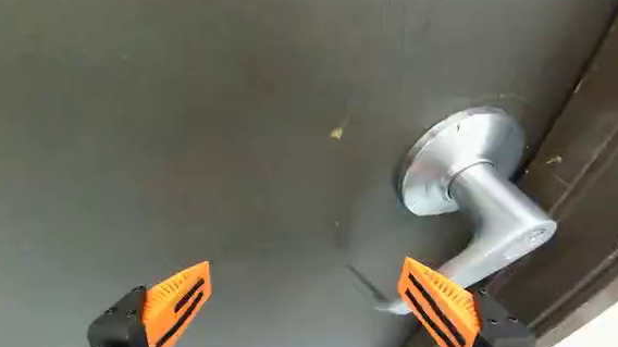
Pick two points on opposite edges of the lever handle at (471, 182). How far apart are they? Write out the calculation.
Real size ≈ 9.2 cm
Edges: (440, 121), (511, 262)
Size in the image = √((511 − 440)² + (262 − 121)²) = 158 px
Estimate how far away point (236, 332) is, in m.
0.298
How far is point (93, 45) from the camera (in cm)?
11.2
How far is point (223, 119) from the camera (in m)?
0.142
